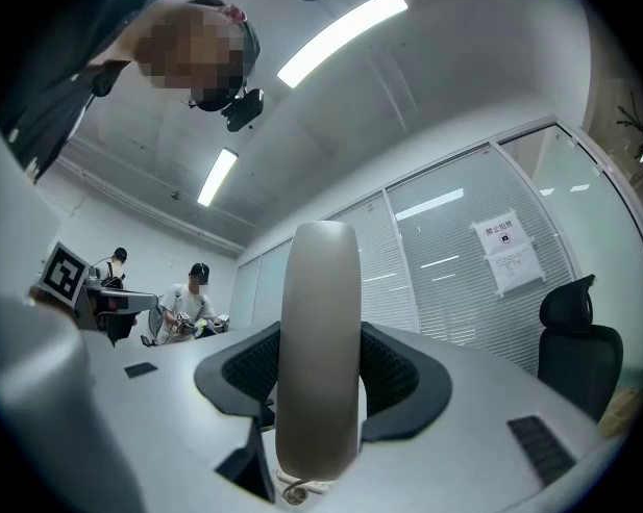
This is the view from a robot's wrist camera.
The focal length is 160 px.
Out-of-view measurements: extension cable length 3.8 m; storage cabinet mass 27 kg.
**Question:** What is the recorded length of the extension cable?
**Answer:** 3.8 m

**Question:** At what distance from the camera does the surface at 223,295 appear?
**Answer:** Around 2.94 metres.

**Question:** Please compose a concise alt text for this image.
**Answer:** Wide-angle gripper view of a pale, upright object in a bright office with people nearby.

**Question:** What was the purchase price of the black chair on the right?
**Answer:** The price of the black chair cannot be determined from the photo.

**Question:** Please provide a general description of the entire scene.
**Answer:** The photo shows an indoor room with a pale ceiling, bright strip lights and a row of glass partitions with blinds. A pale, elongated object stands upright in the centre, between the dark jaws of a gripper. A person with a blurred face leans in at the upper left, two more people are in the background, and a black chair is on the right.

